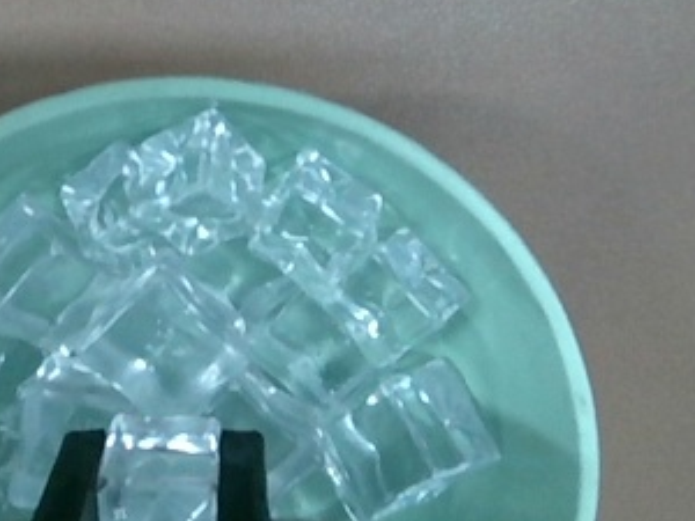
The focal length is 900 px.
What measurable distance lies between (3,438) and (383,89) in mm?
104

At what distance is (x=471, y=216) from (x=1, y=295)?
3.48 inches

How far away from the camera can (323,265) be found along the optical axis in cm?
17.0

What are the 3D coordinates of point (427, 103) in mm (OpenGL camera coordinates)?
(17, 34, -192)

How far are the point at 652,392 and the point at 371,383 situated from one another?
0.236 ft

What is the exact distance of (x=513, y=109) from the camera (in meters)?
0.194

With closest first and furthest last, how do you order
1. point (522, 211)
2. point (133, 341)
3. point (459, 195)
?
point (459, 195)
point (133, 341)
point (522, 211)

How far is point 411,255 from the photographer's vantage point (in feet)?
0.553

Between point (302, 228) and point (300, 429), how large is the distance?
40mm

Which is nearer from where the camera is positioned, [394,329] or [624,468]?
[394,329]

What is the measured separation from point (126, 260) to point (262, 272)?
26 mm

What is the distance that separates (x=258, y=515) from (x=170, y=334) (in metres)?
0.047

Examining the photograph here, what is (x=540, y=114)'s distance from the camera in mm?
195

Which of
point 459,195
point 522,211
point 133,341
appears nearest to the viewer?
point 459,195

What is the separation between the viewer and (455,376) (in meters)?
0.176

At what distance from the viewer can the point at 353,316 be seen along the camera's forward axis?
6.88 inches

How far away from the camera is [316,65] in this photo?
187mm

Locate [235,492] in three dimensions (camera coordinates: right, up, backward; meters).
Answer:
(-0.017, -0.035, -0.139)

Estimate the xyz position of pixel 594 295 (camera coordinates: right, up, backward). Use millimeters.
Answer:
(53, -7, -206)

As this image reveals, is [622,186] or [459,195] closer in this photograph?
[459,195]

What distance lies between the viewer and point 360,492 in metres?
0.180

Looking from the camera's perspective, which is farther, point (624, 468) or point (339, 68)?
point (624, 468)

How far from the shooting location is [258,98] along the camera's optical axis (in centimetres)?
13.9
